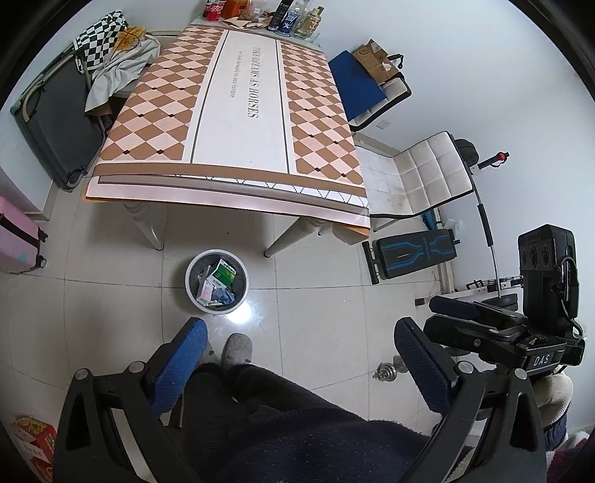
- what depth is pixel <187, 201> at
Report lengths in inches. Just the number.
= 16.3
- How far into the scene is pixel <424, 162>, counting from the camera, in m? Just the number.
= 1.125
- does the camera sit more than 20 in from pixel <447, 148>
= yes
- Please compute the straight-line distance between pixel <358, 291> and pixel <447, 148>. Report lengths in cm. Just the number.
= 107.0
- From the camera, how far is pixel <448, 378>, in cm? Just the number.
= 6.3
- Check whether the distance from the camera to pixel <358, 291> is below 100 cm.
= no
